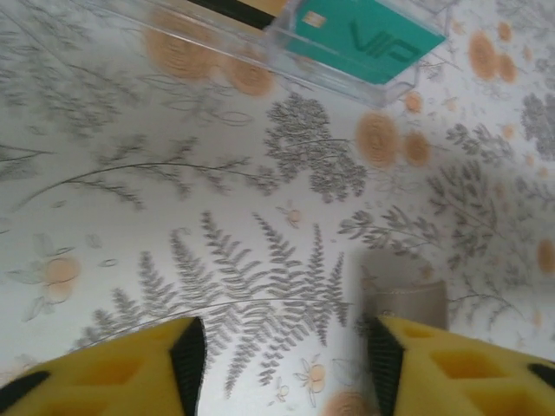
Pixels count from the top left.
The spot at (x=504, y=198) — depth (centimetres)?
Roughly 32.6 centimetres
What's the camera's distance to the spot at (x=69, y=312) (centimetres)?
Roughly 15.1 centimetres
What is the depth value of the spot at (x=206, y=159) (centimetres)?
Roughly 18.6 centimetres
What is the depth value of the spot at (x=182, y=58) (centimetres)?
Roughly 18.2 centimetres
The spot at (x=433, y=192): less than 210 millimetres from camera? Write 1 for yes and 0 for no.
0
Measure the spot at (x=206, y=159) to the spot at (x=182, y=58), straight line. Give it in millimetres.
Roughly 56 millimetres
